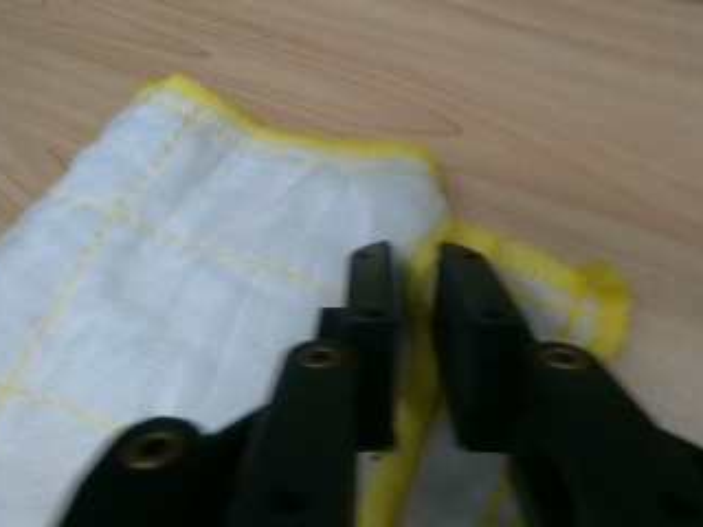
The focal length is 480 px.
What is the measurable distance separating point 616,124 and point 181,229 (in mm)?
124

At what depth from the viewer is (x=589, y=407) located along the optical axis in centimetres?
6.0

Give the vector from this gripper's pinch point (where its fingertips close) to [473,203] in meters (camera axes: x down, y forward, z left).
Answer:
(-0.023, 0.017, -0.021)

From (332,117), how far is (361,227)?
0.182ft

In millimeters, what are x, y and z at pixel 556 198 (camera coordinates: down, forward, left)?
(-17, 125, -55)

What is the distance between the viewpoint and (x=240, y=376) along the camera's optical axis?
96 millimetres

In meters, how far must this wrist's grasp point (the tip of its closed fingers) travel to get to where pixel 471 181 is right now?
0.041

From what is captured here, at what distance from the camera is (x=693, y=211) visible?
11.7 cm

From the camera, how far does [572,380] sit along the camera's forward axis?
0.212 feet

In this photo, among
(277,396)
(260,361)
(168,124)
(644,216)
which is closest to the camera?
(277,396)

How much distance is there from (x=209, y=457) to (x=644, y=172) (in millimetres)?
125

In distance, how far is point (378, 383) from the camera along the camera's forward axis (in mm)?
76

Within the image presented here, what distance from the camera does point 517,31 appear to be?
15.6 centimetres

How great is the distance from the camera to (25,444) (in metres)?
0.099

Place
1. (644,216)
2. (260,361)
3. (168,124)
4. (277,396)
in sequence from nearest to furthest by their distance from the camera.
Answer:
1. (277,396)
2. (260,361)
3. (644,216)
4. (168,124)

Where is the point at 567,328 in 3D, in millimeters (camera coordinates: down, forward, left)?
(12, 90, -41)

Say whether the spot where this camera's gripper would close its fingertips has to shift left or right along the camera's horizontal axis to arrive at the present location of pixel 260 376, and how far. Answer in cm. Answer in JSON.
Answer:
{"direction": "left", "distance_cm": 3.0}

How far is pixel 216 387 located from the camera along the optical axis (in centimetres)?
9.6

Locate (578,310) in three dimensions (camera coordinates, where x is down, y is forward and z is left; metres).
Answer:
(0.009, 0.091, -0.044)

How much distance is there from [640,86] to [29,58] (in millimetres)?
222

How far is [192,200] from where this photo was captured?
132 millimetres

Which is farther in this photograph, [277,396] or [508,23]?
[508,23]

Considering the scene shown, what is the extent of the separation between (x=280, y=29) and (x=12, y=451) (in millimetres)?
152

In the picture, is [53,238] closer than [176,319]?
No

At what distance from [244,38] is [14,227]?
0.328ft

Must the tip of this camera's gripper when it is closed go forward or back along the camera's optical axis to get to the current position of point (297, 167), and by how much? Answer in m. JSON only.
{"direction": "forward", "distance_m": 0.019}

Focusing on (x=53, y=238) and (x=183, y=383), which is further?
(x=53, y=238)
